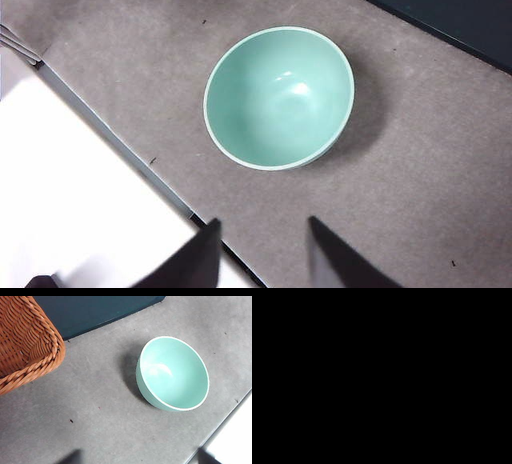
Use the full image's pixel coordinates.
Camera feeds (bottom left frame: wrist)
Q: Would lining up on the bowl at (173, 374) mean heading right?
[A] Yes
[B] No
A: [A]
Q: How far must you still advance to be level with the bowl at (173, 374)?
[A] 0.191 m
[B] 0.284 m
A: [B]
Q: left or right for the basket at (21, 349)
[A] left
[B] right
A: [A]
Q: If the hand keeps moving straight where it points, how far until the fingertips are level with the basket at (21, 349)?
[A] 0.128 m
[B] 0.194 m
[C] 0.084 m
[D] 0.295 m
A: [B]
